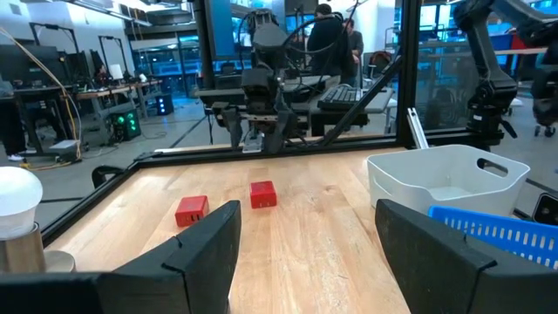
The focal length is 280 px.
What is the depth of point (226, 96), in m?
1.197
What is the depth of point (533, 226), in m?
0.281
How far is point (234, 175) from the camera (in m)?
0.668
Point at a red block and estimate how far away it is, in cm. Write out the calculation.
Position in the image: (262, 190)
Edges: (251, 196), (275, 193)
Size in the image = √((275 - 251)² + (196 - 193)²) = 24 px
Real size ≈ 4.4 cm
Depth = focal length · real size / size in the image = 280 · 4.4 / 24 = 51.3 cm
